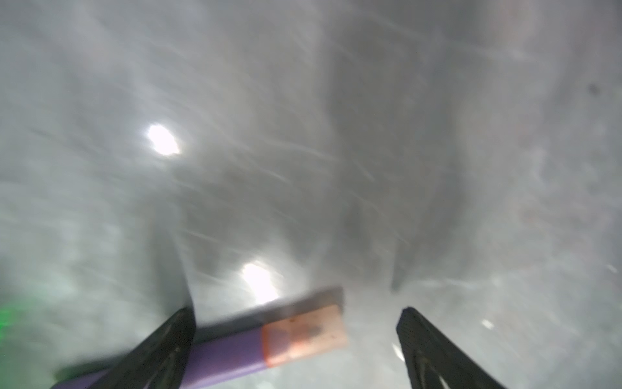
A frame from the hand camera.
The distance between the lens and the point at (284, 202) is 77 mm.
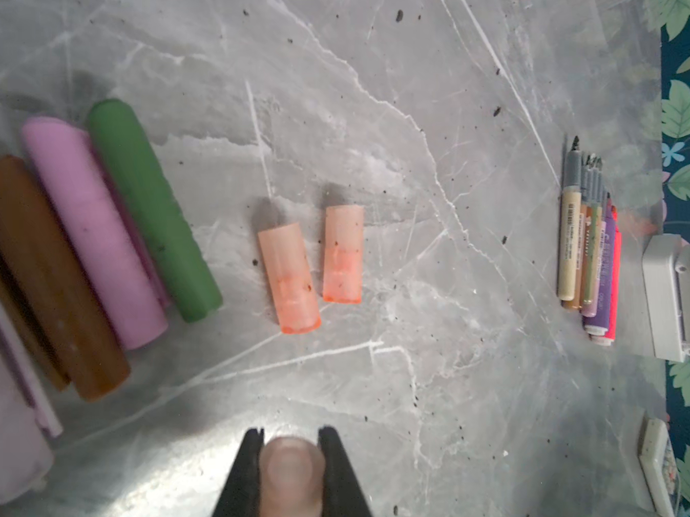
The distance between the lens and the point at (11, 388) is 69 mm.
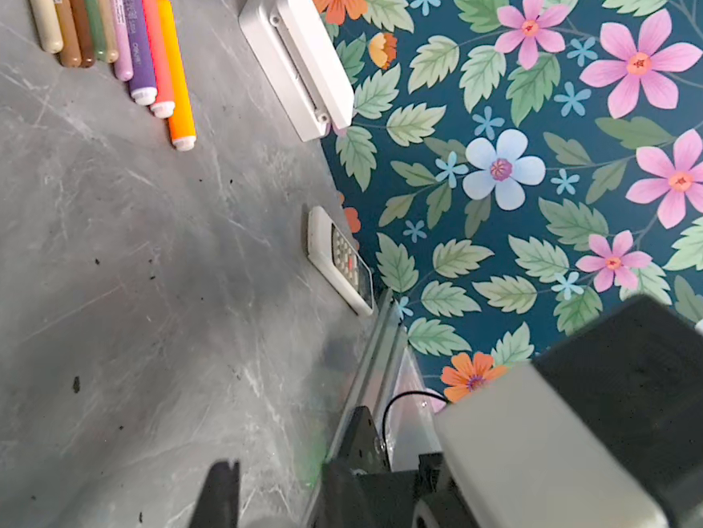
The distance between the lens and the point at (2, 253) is 208 mm.
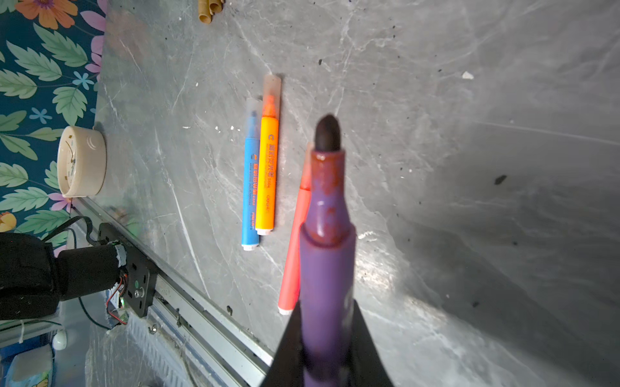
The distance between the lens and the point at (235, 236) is 227 mm.
